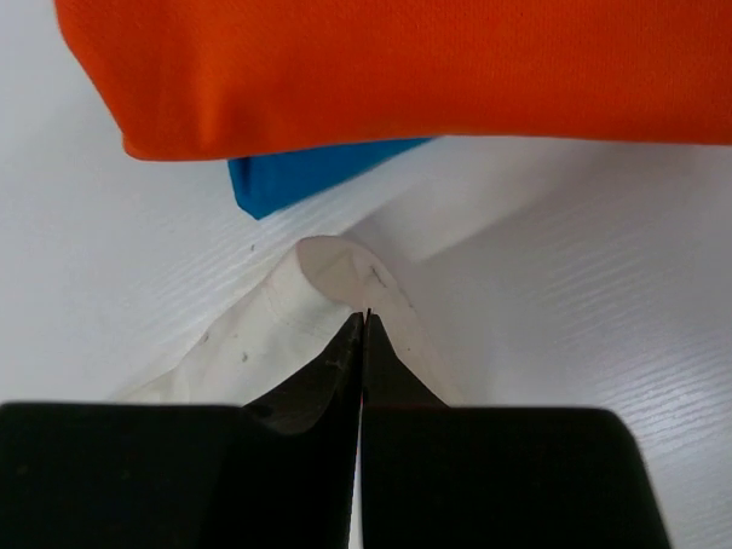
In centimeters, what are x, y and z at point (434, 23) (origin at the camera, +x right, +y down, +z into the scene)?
(1.7, -6.1, 11.4)

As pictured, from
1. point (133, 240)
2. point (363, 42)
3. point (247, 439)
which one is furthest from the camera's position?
point (133, 240)

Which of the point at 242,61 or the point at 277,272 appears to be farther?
the point at 277,272

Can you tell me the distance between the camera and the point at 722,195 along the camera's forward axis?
16.6cm

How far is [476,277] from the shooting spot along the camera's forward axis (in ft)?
0.619

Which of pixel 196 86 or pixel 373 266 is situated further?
pixel 373 266

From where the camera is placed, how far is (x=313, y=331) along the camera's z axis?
17.6 centimetres

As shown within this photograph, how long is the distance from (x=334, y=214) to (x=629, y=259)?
117mm

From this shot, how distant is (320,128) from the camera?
0.445 ft

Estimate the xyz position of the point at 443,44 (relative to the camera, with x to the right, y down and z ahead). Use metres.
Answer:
(0.019, -0.057, 0.115)

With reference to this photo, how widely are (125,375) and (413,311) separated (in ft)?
0.467

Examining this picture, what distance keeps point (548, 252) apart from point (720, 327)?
2.69 inches

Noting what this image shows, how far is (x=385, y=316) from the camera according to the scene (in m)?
0.187

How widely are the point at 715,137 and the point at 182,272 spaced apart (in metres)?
0.204

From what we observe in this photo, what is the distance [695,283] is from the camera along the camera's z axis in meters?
0.171

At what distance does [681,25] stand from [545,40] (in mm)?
34

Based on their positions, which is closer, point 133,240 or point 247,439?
point 247,439

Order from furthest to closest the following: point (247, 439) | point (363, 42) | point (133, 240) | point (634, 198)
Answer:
point (133, 240)
point (634, 198)
point (363, 42)
point (247, 439)

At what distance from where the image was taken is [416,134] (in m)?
0.139

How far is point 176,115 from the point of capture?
0.432ft

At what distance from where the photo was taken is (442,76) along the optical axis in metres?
0.118

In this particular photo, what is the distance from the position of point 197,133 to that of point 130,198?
102 mm

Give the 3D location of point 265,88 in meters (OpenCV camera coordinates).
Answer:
(-0.026, -0.049, 0.124)
